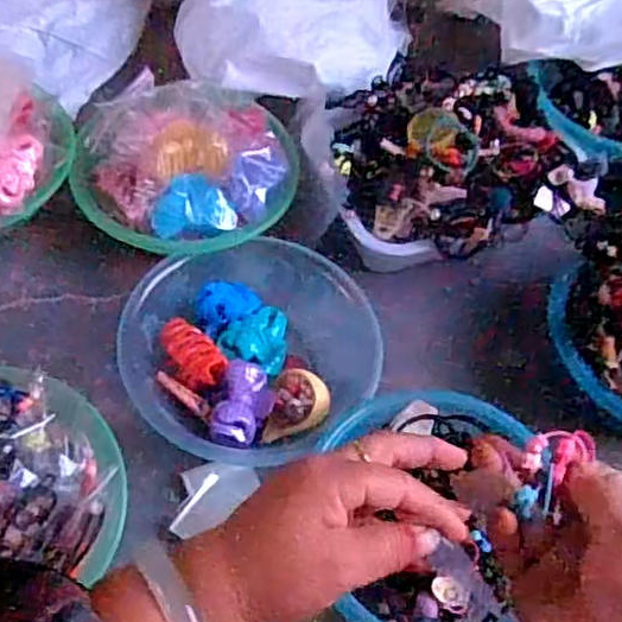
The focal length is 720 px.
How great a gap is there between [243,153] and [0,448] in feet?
1.245

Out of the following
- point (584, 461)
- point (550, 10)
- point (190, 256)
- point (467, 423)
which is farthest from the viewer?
point (550, 10)

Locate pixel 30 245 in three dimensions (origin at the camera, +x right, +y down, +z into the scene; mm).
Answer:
(-293, -69, 737)

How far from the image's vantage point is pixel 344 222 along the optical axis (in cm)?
76.9

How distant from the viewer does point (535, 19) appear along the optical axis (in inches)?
36.16

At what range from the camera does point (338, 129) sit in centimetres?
79.8

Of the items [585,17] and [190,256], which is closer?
[190,256]

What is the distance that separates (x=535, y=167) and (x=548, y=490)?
490mm

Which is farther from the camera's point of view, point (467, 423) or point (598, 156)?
point (598, 156)

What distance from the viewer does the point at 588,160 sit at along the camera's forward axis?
0.837 metres

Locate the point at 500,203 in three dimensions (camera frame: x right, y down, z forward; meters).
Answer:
(0.187, -0.106, 0.758)

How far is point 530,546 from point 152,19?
90.5 centimetres

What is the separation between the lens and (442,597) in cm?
58.0

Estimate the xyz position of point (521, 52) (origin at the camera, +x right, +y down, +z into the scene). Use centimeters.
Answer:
(25.7, -31.7, 95.7)

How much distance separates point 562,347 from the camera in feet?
2.341

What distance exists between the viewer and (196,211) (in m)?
0.723

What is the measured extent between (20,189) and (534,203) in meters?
0.519

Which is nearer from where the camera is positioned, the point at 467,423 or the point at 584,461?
the point at 584,461

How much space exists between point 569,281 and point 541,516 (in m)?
0.424

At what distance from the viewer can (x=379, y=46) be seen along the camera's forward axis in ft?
3.106

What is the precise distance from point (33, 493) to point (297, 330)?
31.8 cm

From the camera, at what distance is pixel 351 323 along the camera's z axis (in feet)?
2.387

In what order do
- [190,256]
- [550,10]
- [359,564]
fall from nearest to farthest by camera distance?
[359,564], [190,256], [550,10]
